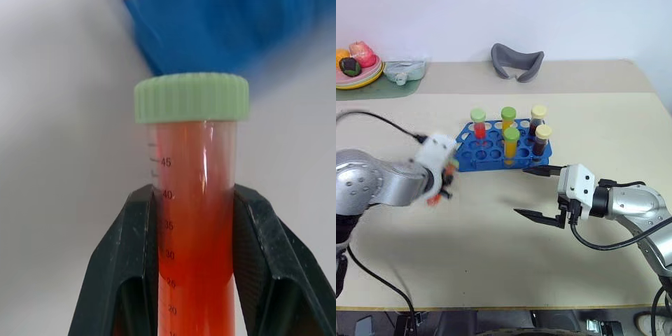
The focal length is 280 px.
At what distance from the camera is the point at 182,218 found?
0.263 ft

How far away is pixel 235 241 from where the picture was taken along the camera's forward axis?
8.2 centimetres

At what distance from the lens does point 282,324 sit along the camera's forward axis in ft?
0.201

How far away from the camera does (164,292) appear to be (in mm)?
89

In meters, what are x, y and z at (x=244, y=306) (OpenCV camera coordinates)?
(0.021, 0.038, 0.075)

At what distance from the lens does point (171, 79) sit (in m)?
0.073

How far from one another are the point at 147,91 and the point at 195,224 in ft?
0.132

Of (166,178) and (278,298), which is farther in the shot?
(166,178)

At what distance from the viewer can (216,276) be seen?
0.275 ft

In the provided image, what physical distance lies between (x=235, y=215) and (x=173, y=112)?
3.6cm

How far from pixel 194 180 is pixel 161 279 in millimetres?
35

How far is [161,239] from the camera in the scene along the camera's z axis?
8.5cm

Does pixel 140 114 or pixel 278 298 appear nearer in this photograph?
pixel 278 298

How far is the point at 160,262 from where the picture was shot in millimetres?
87

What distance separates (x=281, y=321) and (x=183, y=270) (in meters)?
0.031

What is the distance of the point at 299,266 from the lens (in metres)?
0.060

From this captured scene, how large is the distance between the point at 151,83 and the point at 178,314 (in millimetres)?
72

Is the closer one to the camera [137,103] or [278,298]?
[278,298]

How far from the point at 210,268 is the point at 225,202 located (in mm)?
20

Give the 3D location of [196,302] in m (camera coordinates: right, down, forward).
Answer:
(0.009, 0.042, 0.085)

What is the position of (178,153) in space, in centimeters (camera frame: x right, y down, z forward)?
(0.3, -0.4, 7.8)
